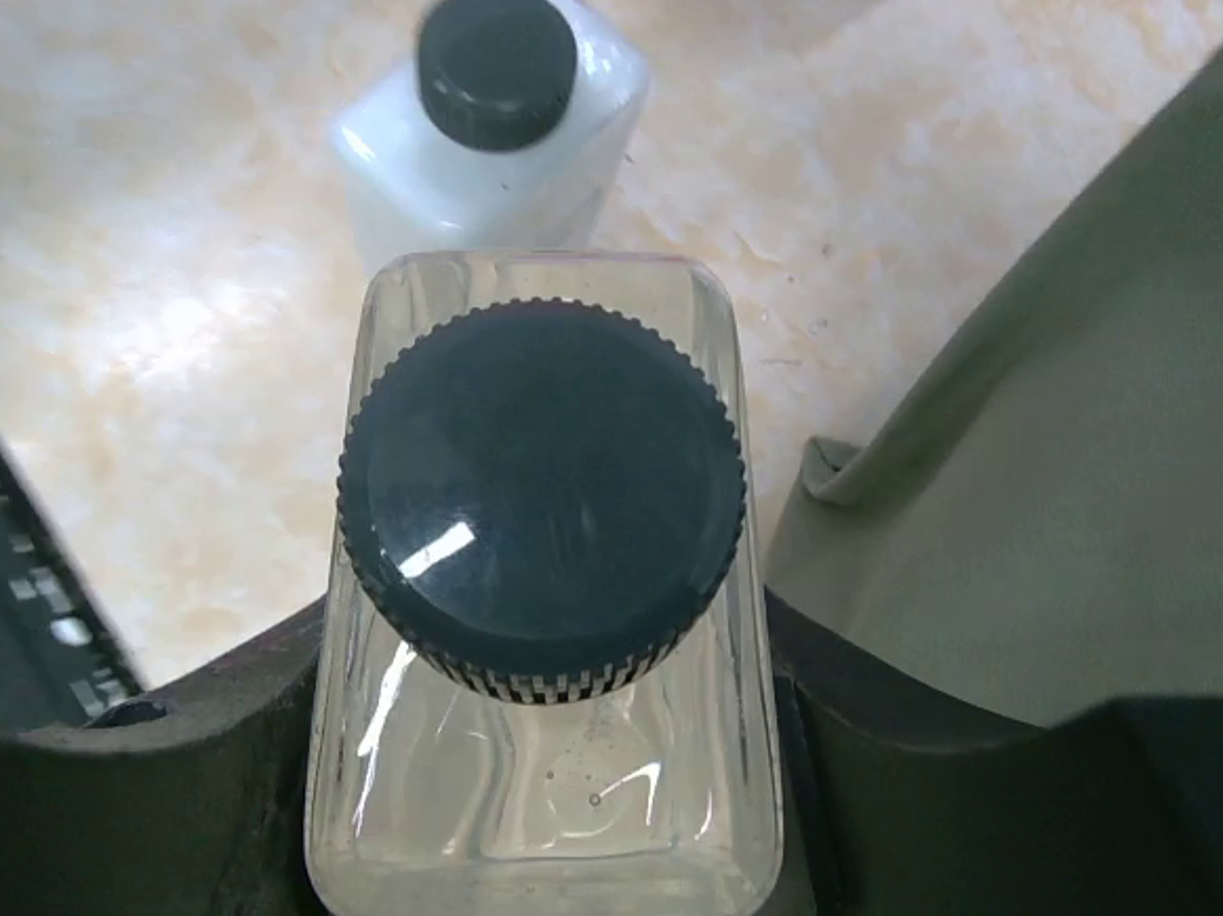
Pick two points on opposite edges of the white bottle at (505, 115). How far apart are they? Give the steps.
Actual span ≈ 7.6 cm
Edges: (336, 138), (643, 98)
Span in the image = sqrt((643 - 336)^2 + (138 - 98)^2) = 310 px
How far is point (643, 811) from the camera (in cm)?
7.5
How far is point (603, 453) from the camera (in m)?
0.071
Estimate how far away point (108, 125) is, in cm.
34.3
